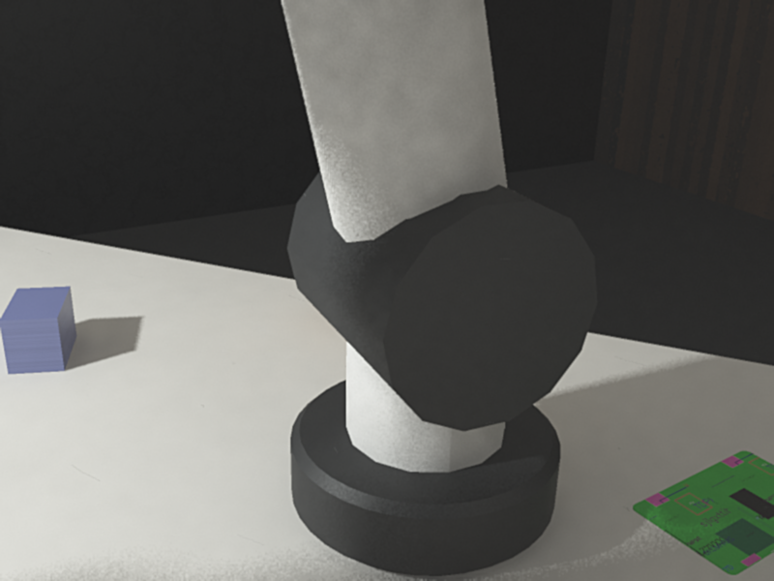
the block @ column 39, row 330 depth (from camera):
19.2 in
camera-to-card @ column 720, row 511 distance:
15.5 in
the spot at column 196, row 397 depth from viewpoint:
18.8 in
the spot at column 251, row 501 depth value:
15.5 in
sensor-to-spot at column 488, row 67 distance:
12.0 in
